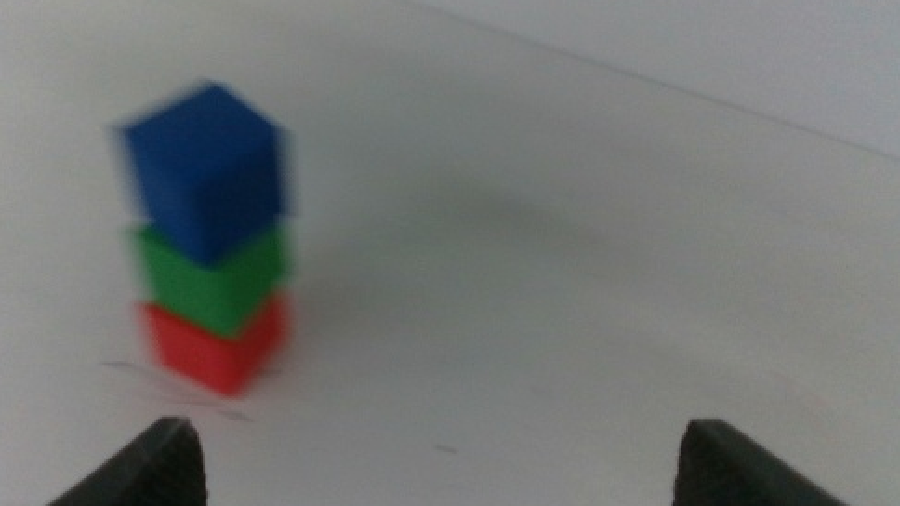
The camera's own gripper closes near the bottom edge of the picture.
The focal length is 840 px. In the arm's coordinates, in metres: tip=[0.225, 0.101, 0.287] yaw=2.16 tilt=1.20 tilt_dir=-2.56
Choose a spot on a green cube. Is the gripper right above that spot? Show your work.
Green cube: at (216, 294)
Going straight down, the gripper lands: below the picture
Gap right in the picture ≈ -0.086 m
Gap up in the picture ≈ 0.196 m
Picture right, in the arm's axes = (cos(yaw), sin(yaw)) = (cos(2.16), sin(2.16)) = (-0.556, 0.831)
Picture up, in the arm's axes = (-sin(yaw), cos(yaw)) = (-0.831, -0.556)
Move = gap right × picture right + gap up × picture up = -0.086 × (-0.556, 0.831) + 0.196 × (-0.831, -0.556) = (-0.115, -0.180) m
Goal = tip + move = (0.225, 0.101) + (-0.115, -0.180) = (0.110, -0.079) m
Distance to move = √((-0.115)² + (-0.180)²) = 0.214 m
Lined up (within 0.02 m)? 0.214 ≥ 0.02, so no
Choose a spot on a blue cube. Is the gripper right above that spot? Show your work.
Blue cube: at (203, 146)
Going straight down, the gripper lands: below the picture
Gap right in the picture ≈ -0.085 m
Gap up in the picture ≈ 0.216 m
Picture right, in the arm's axes = (cos(yaw), sin(yaw)) = (cos(2.16), sin(2.16)) = (-0.556, 0.831)
Picture up, in the arm's axes = (-sin(yaw), cos(yaw)) = (-0.831, -0.556)
Move = gap right × picture right + gap up × picture up = -0.085 × (-0.556, 0.831) + 0.216 × (-0.831, -0.556) = (-0.132, -0.191) m
Goal = tip + move = (0.225, 0.101) + (-0.132, -0.191) = (0.093, -0.090) m
Distance to move = √((-0.132)² + (-0.191)²) = 0.232 m
Lined up (within 0.02 m)? 0.232 ≥ 0.02, so no
